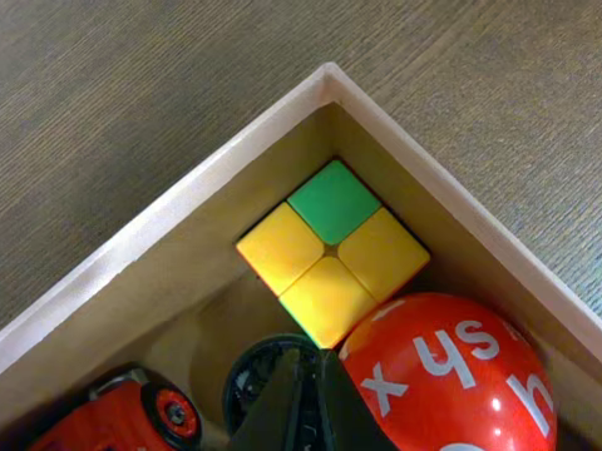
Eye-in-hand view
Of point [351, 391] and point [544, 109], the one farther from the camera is point [544, 109].
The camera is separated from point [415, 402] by 0.096 meters.
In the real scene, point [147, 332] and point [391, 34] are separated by 0.192 meters, point to point.
